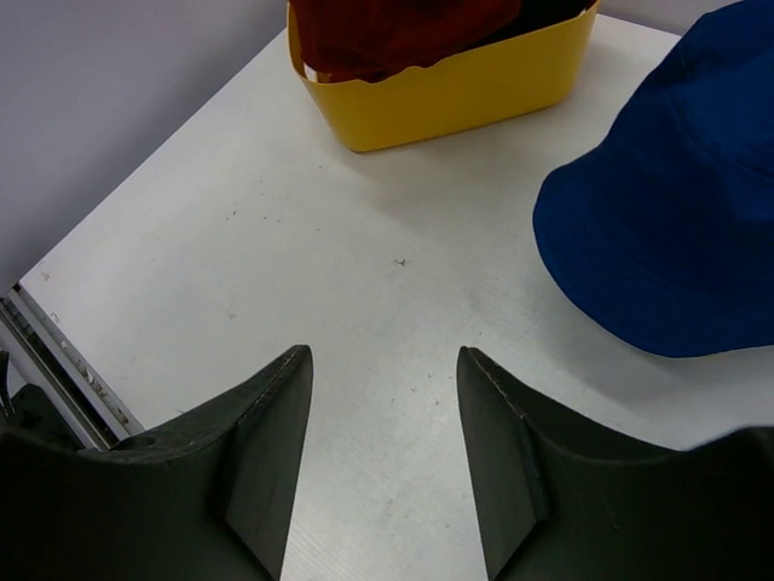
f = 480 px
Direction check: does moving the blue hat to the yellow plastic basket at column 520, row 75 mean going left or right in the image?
left
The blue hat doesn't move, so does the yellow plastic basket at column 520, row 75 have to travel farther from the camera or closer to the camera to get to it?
closer
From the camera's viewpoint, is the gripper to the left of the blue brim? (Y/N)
Y
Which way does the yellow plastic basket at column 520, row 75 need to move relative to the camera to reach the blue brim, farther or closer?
closer
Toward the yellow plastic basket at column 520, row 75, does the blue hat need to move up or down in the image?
up
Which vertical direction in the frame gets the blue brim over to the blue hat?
up
